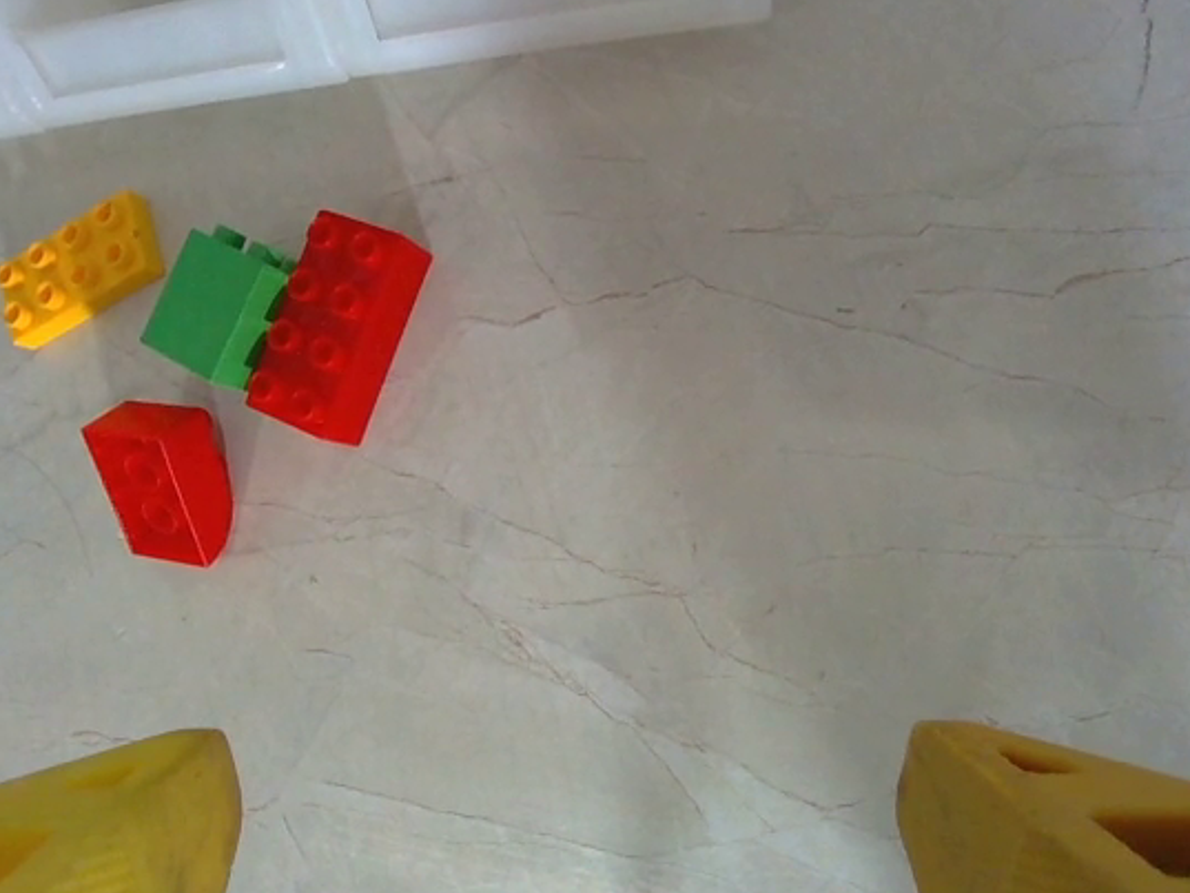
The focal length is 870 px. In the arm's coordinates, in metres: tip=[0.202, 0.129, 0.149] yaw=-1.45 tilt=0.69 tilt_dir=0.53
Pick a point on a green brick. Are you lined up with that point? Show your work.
Green brick: pixel (216, 309)
Going straight down, the gripper lands at: (734, 665)
Gap right in the picture ≈ -0.142 m
Gap up in the picture ≈ 0.102 m
Picture right, in the arm's axes = (cos(yaw), sin(yaw)) = (cos(-1.45), sin(-1.45)) = (0.121, -0.993)
Picture up, in the arm's axes = (-sin(yaw), cos(yaw)) = (0.993, 0.121)
Move = gap right * picture right + gap up * picture up = -0.142 * (0.121, -0.993) + 0.102 * (0.993, 0.121) = (0.084, 0.153) m
Goal = tip + move = (0.202, 0.129) + (0.084, 0.153) = (0.286, 0.282) m
Distance to move = sqrt(0.084^2 + 0.153^2) = 0.175 m
Lined up (within 0.02 m)? 0.175 >= 0.02, so no
